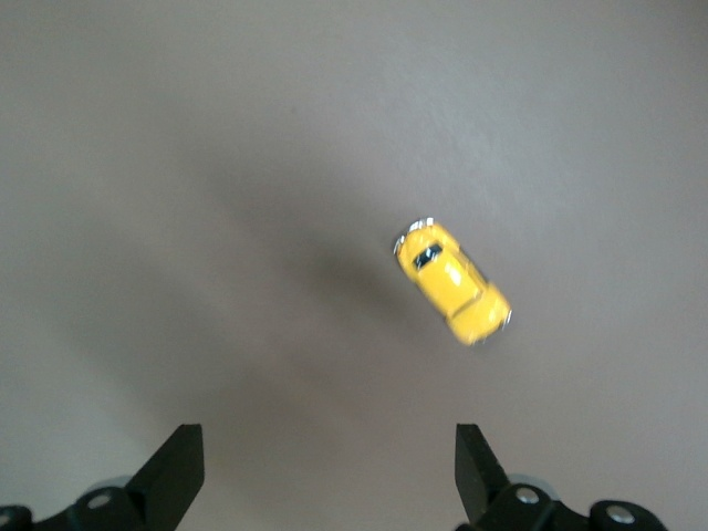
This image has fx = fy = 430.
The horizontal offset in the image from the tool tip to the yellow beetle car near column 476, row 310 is 9.8 centimetres right.
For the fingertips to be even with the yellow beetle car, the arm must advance 15.6 centimetres.
